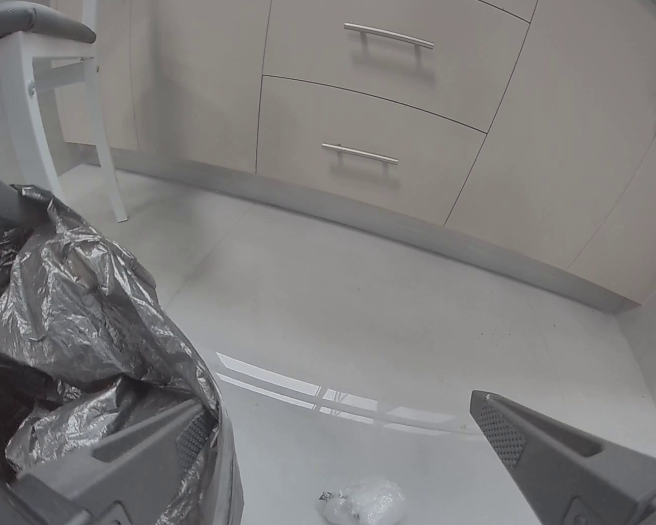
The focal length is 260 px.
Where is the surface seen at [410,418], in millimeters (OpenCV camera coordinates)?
(123, 234, 348)

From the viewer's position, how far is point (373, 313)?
493 millimetres

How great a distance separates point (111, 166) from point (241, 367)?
1.705ft

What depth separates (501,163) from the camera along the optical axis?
1.458 ft

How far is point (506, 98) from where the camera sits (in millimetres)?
368

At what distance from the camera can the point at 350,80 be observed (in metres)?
0.425

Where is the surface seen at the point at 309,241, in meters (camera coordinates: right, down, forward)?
(-0.044, -0.050, 0.626)

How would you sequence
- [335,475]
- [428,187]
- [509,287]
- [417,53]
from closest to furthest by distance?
[335,475], [417,53], [428,187], [509,287]

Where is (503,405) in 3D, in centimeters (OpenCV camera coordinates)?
(5.4, 4.4, 6.6)

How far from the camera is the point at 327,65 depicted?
417 millimetres

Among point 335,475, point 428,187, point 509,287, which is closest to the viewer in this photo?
point 335,475

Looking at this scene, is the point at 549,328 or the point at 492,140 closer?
the point at 492,140

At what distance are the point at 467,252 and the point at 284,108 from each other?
569 millimetres

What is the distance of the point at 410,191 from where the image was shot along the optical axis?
0.536m

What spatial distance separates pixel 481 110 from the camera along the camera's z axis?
1.299 ft

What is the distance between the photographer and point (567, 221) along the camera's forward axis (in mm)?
464

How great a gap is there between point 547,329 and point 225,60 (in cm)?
97.1

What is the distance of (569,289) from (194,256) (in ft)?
3.430

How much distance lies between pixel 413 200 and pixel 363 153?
150mm

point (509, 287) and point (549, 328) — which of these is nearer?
point (549, 328)

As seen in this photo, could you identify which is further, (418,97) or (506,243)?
(506,243)

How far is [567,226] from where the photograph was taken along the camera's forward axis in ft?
1.546

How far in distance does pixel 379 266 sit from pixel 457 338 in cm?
23.1
